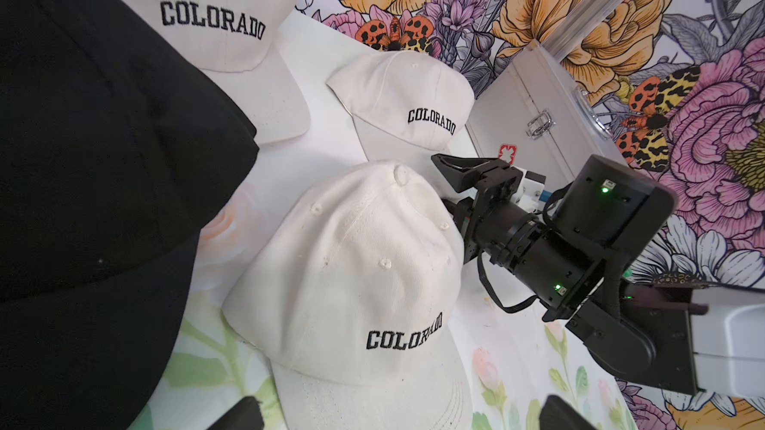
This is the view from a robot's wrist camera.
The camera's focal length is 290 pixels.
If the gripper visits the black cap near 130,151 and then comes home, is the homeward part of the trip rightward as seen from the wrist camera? Yes
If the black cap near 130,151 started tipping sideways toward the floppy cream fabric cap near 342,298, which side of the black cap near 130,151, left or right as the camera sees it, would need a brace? Right
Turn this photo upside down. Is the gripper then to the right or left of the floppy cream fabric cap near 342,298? Left
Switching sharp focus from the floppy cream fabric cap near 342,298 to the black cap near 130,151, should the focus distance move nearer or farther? Nearer
